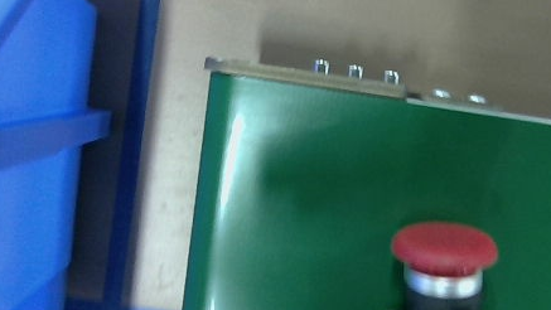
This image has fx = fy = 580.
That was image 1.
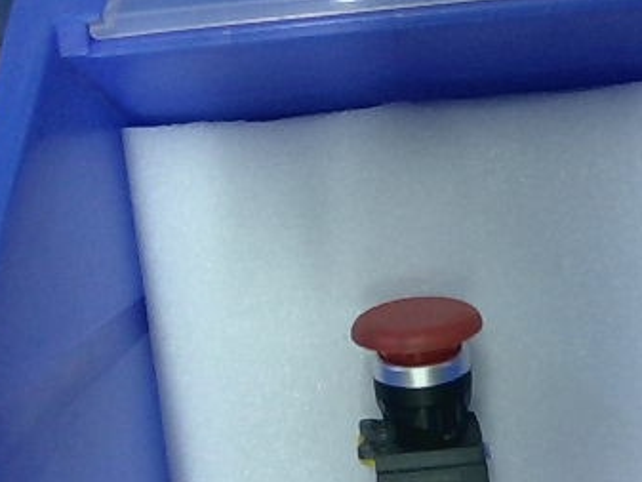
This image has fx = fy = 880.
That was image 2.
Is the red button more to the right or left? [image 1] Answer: Right.
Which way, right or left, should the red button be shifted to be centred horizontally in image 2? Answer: Left.
